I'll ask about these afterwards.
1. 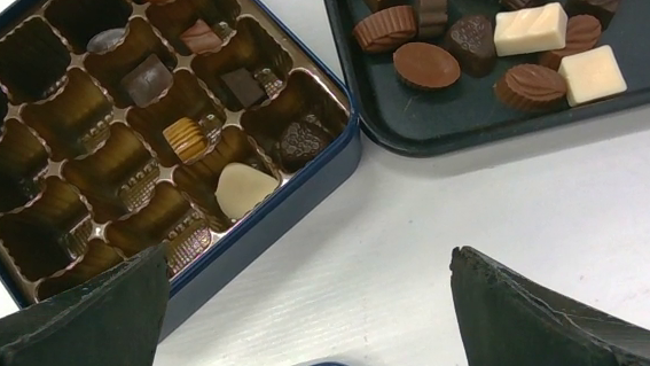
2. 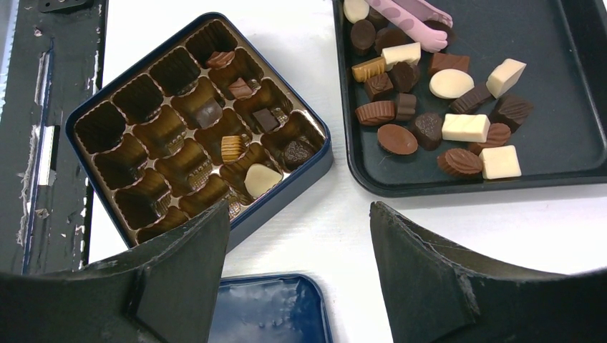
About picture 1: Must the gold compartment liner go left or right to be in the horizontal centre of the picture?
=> right
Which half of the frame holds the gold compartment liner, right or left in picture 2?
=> left
